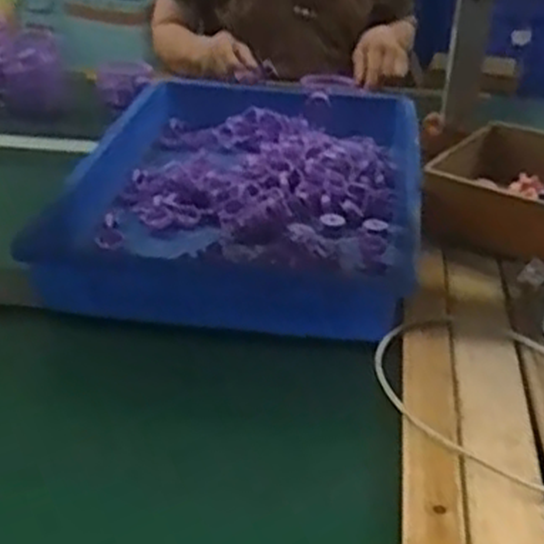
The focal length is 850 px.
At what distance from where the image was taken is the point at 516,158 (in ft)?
3.391

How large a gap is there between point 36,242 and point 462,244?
0.424 meters

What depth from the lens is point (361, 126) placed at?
1.173m

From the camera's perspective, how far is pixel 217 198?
97.0 centimetres

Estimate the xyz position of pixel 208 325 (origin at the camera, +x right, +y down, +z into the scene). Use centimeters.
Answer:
(-6.0, 5.0, 79.8)

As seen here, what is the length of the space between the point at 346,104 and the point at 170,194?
13.44 inches

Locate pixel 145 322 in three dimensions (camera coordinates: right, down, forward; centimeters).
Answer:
(-12.2, 4.9, 82.0)

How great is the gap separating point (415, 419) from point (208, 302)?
236 millimetres

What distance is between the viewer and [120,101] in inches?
50.35

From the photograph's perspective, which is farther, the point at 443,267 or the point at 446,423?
the point at 443,267

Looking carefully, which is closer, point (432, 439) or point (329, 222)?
point (432, 439)

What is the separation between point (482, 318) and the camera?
78.9 centimetres

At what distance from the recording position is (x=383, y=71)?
1363mm

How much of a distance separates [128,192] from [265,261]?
261 millimetres

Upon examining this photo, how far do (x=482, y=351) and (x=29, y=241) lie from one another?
42.6 centimetres

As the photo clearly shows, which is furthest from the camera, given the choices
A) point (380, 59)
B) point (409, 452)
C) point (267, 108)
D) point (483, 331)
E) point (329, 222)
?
point (380, 59)

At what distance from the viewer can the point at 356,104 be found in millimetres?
1173

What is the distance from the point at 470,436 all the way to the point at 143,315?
0.330 metres

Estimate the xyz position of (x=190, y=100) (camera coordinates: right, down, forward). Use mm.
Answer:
(-111, -232, 1155)

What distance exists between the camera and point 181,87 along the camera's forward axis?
1.156m

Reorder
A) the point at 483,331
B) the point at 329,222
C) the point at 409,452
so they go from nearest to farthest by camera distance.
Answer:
1. the point at 409,452
2. the point at 483,331
3. the point at 329,222

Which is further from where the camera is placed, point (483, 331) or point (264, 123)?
point (264, 123)

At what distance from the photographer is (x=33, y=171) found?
1.281 meters
